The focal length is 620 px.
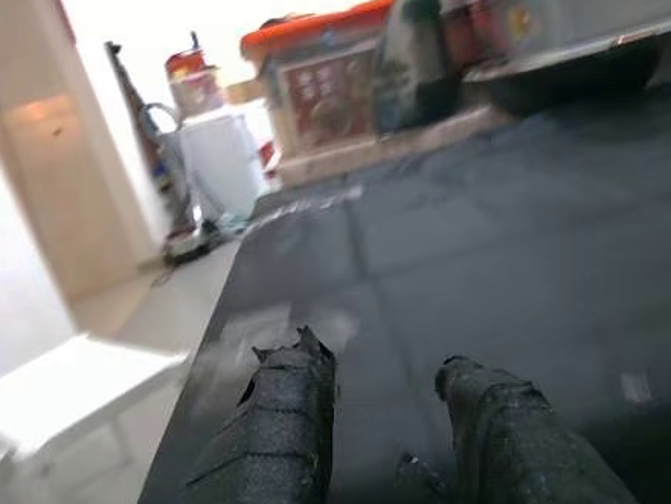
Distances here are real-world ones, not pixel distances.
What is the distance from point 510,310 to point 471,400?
331mm

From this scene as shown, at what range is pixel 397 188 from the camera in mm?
808

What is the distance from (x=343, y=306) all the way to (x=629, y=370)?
0.231 metres

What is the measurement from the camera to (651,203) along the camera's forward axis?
515mm

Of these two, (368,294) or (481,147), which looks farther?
(481,147)

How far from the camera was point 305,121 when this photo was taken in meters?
1.372

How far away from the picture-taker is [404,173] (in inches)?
33.98

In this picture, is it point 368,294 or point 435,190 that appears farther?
point 435,190

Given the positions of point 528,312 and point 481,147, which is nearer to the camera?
point 528,312

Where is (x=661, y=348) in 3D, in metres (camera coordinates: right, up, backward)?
(0.168, -0.050, -0.317)

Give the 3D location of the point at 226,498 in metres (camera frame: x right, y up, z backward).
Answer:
(-0.011, -0.025, -0.062)

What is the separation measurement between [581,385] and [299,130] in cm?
114.1

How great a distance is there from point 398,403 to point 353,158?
3.472 feet

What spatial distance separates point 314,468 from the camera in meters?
0.068

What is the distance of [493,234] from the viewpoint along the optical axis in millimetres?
553

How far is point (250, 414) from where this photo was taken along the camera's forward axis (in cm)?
7.6

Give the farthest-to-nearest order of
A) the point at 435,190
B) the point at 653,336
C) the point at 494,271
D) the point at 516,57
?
1. the point at 516,57
2. the point at 435,190
3. the point at 494,271
4. the point at 653,336

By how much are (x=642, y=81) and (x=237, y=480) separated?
109.9cm

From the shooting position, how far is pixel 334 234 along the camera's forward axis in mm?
699

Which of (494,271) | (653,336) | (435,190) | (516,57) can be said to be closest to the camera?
(653,336)

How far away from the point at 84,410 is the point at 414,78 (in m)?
0.933

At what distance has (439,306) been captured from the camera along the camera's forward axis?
17.40 inches

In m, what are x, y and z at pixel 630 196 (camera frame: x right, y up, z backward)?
(0.260, 0.048, -0.550)
